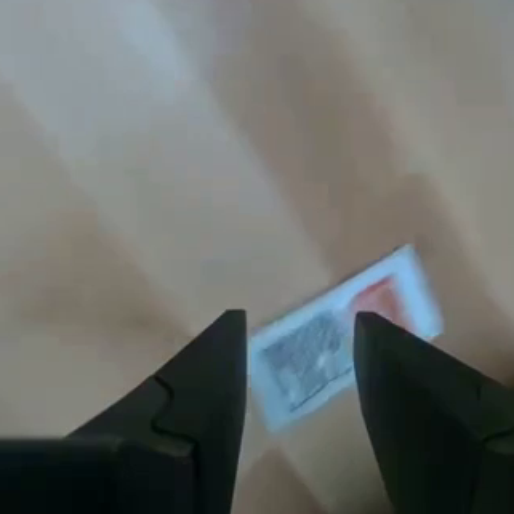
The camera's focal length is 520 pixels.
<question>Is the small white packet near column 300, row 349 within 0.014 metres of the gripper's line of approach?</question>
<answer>No.</answer>
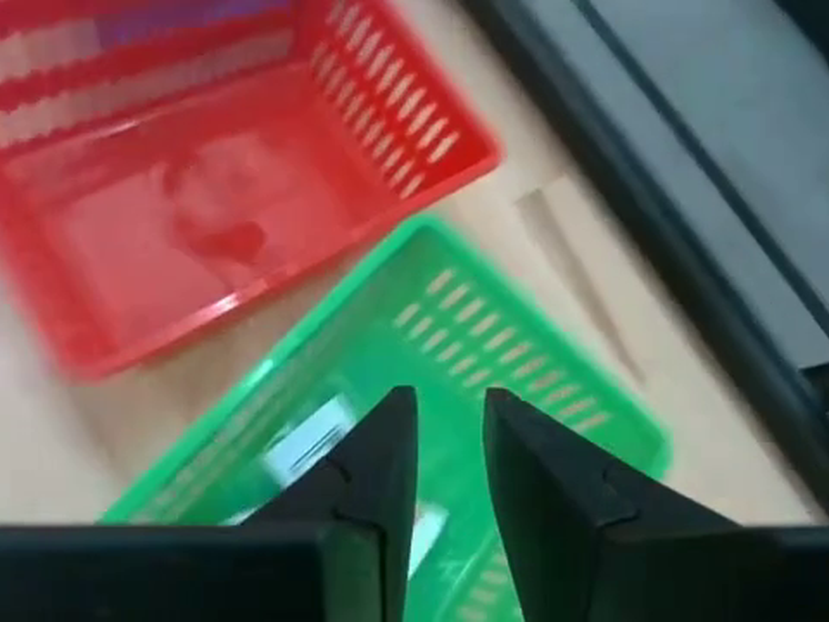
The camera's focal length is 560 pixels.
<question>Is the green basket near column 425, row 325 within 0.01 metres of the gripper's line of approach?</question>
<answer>No.</answer>
